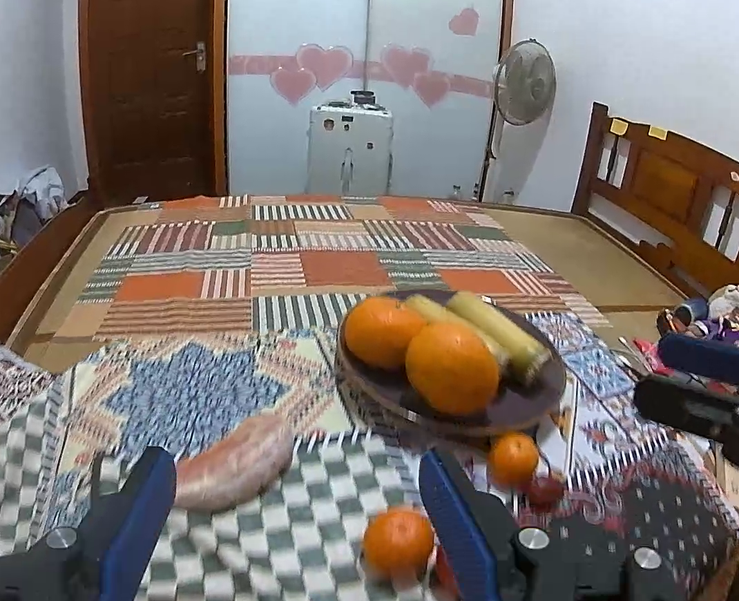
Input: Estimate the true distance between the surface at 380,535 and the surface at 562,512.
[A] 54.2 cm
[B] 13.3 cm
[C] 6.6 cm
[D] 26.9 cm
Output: B
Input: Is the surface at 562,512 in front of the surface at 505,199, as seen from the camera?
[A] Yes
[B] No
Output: A
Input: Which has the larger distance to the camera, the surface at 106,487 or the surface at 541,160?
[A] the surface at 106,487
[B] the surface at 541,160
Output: B
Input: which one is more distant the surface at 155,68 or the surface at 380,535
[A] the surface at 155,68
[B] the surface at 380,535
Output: A
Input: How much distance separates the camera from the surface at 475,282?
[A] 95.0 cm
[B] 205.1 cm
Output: A
